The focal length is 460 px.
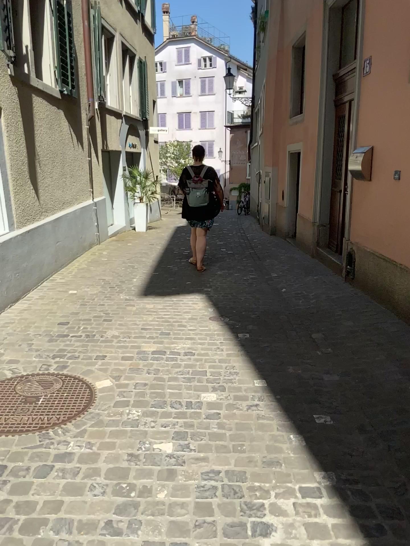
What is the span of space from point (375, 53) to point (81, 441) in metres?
4.21

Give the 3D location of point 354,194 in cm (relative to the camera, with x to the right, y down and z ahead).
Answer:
(159, -83, 486)

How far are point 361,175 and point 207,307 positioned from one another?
6.84ft

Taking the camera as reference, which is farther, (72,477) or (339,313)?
(339,313)

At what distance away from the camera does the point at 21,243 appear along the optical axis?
172 inches

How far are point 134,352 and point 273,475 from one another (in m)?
1.57

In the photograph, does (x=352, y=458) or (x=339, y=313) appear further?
(x=339, y=313)

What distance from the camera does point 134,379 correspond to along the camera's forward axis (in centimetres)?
284

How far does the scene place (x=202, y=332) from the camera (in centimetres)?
370

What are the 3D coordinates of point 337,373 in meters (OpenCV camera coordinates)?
(0.86, 0.66, 2.96)

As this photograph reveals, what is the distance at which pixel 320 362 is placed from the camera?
314cm

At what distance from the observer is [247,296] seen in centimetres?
482

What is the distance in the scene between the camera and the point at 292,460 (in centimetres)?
208

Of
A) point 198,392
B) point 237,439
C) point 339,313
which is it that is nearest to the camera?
point 237,439

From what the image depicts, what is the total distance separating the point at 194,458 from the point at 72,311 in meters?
2.39

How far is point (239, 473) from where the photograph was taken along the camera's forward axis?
1.98m

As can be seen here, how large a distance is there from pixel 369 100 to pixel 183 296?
2.69 metres

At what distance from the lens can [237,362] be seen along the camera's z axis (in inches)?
123

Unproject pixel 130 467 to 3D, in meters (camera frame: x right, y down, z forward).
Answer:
(-0.33, 0.86, 2.00)

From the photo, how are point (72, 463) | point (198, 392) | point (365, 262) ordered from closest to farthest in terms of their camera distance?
point (72, 463), point (198, 392), point (365, 262)

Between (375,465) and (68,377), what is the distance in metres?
1.82

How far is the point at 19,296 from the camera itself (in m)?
4.35
